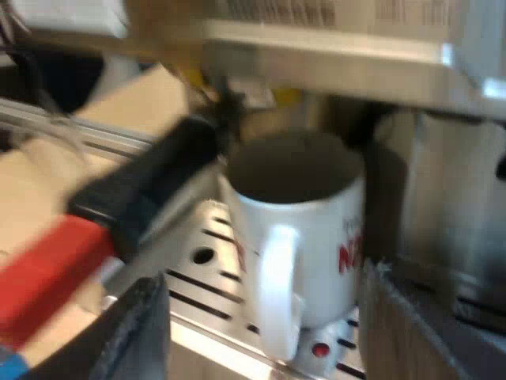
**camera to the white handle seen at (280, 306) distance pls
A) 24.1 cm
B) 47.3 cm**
A

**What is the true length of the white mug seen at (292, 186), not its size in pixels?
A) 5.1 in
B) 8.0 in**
A

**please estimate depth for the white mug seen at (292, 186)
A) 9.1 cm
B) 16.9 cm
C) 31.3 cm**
C

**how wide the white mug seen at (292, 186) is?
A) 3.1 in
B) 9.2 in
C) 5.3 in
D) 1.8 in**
A

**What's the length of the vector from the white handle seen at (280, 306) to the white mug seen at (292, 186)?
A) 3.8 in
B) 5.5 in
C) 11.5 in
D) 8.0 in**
A

